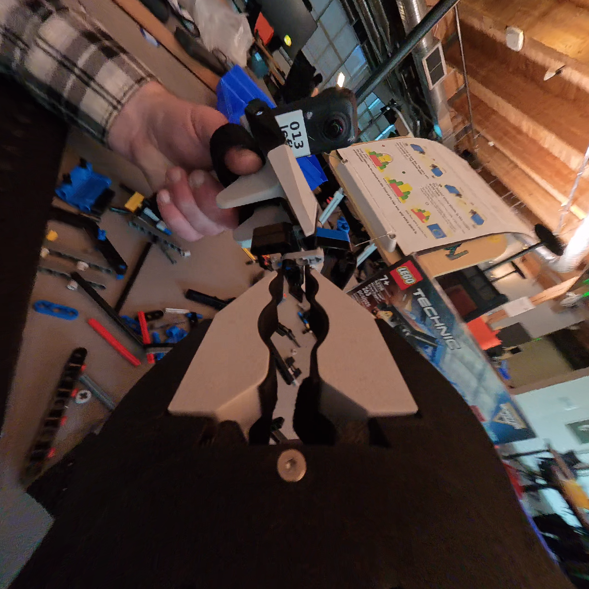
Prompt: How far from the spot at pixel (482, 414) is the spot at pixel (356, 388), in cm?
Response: It comes to 34.7 cm.

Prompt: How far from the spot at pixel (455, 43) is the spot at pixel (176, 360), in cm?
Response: It comes to 722.1 cm.

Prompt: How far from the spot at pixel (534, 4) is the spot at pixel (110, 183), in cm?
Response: It comes to 531.0 cm.

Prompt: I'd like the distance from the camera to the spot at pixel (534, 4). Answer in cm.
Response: It's 297.3 cm away.

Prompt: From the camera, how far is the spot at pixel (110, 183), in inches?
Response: Maybe 10.2 in.

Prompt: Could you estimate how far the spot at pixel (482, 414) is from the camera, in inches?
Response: Somewhere near 12.2 in.

